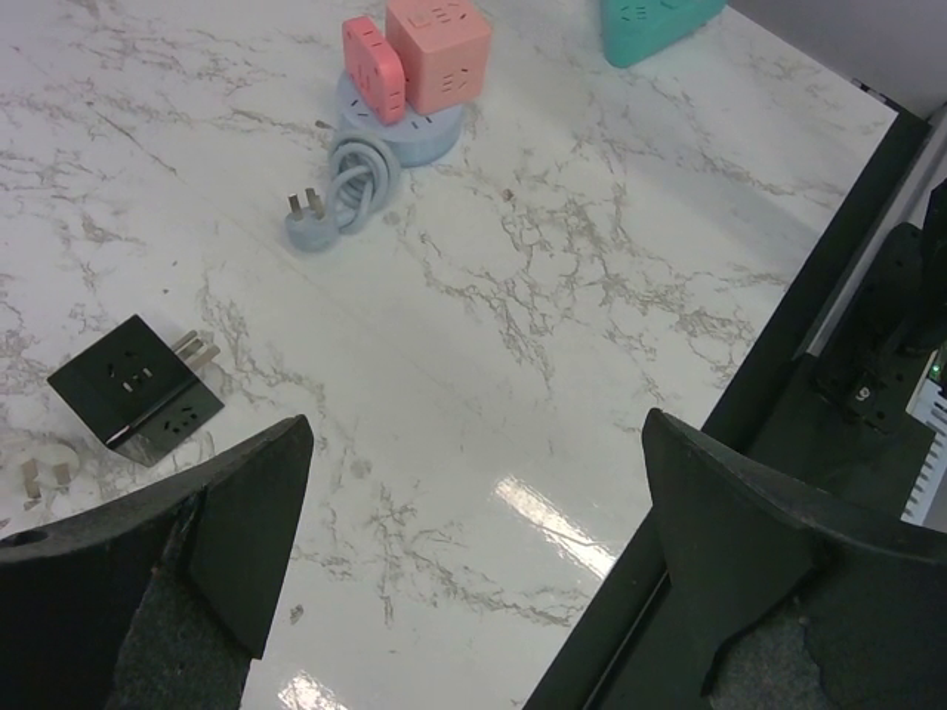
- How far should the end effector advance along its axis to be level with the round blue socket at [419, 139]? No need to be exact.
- 33 centimetres
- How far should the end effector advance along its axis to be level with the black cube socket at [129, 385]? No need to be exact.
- 11 centimetres
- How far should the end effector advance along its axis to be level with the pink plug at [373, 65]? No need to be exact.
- 33 centimetres
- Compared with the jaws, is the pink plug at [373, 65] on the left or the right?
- Left
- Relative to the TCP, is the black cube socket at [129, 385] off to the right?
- No
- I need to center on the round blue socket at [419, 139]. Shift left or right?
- Left
